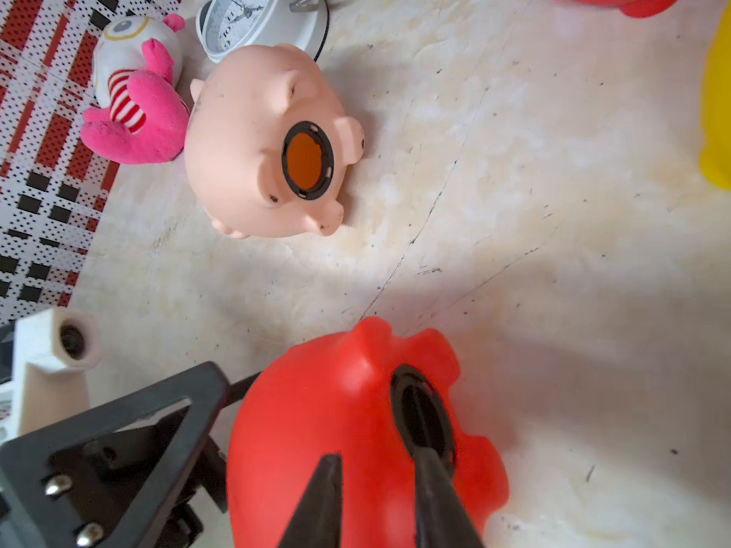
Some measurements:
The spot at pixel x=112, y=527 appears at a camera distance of 137mm.
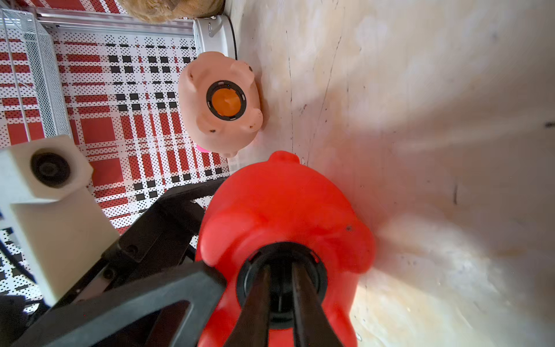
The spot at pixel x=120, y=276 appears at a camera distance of 131mm.
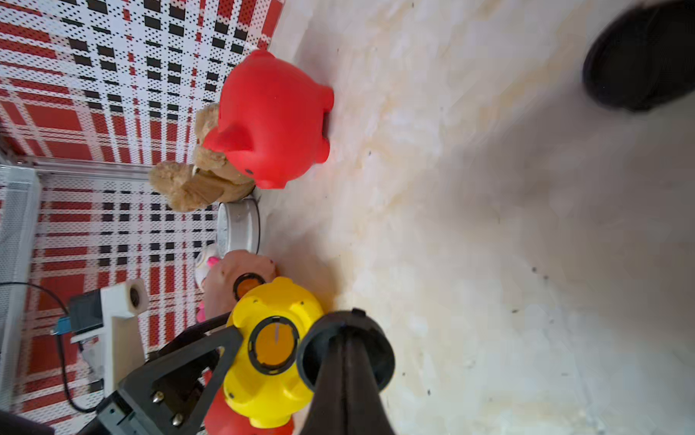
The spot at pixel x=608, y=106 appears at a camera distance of 105mm.
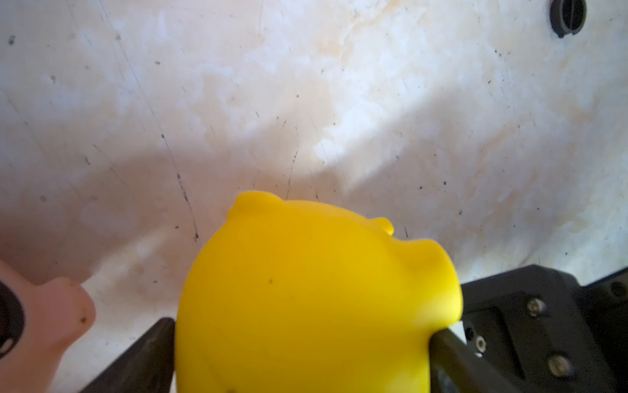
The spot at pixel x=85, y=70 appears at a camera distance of 114mm.
